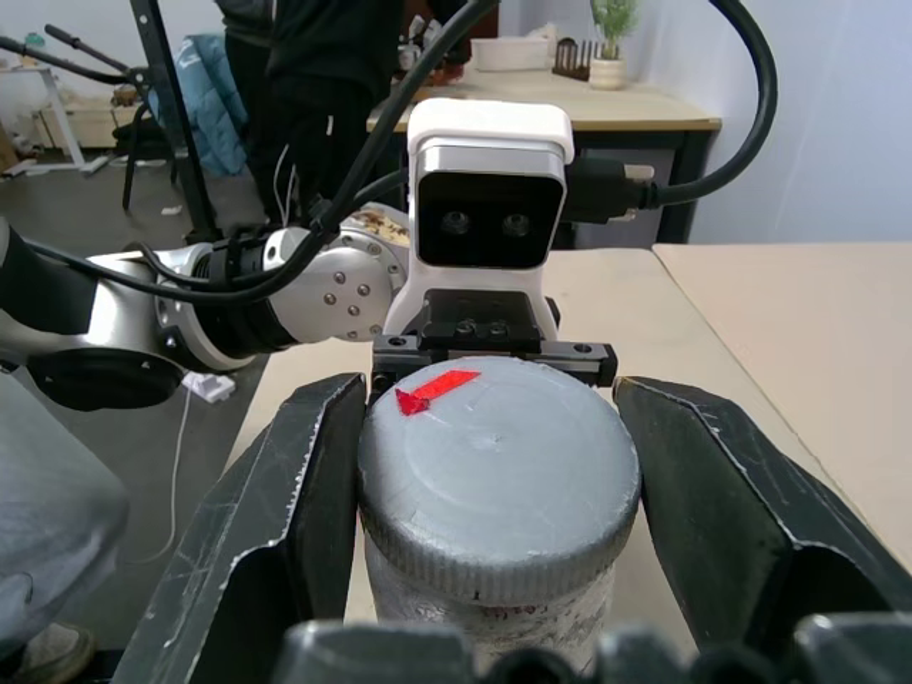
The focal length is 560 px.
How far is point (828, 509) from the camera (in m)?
0.062
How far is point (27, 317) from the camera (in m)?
0.243
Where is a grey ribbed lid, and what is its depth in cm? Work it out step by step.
Position in the image: (502, 490)
Endpoints: (361, 480), (639, 480)
Size in the image = 639 - 361 = 278 px
Physical size: about 4.3 cm
Depth = focal length * physical size / size in the image = 560 * 4.3 / 278 = 8.7 cm
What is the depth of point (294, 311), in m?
0.269
